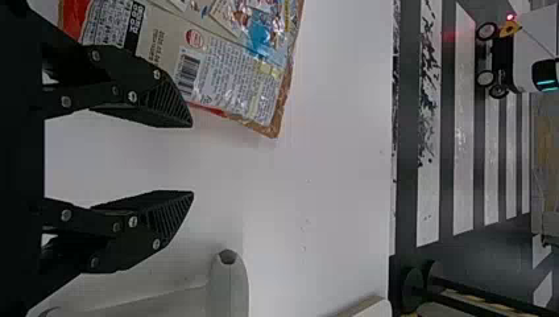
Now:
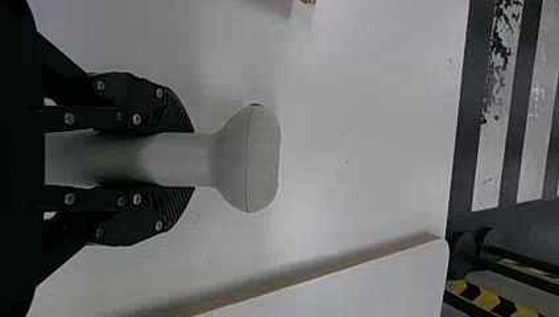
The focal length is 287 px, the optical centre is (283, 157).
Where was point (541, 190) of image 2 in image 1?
[472, 220]
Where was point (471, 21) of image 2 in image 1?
[402, 81]
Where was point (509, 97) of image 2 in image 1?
[438, 142]
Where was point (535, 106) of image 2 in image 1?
[460, 149]
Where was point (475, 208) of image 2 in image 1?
[419, 243]
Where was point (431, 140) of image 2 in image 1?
[370, 218]
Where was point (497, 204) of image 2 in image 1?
[438, 237]
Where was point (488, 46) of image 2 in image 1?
[417, 101]
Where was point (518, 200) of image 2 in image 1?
[455, 231]
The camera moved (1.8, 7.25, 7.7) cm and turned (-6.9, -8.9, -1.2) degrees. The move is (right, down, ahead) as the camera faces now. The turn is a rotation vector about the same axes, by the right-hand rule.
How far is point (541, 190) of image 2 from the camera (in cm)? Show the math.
Match in image 1: (472, 220)
Lens distortion: small
Without the rotation = (472, 220) rotated by (6.9, 8.9, 1.2) degrees = (537, 195)
Disparity in y = 195 - 190 = 5 px, too small to triangulate
Depth ≈ 263.1 cm
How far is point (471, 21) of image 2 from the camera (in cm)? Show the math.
Match in image 1: (402, 81)
Lens distortion: small
Without the rotation = (402, 81) rotated by (6.9, 8.9, 1.2) degrees = (467, 38)
Disparity in y = 38 - 21 = 17 px
Pixels from centre = 38 - 157 = -119 px
Depth = (focal length * move down - pixels from centre * move ahead) / disparity = (287 * 7.25 - (-119) * 7.7) / 17 = (2080.75 - (-916.3)) / 17 = 2997.05 / 17 = 176.3 cm
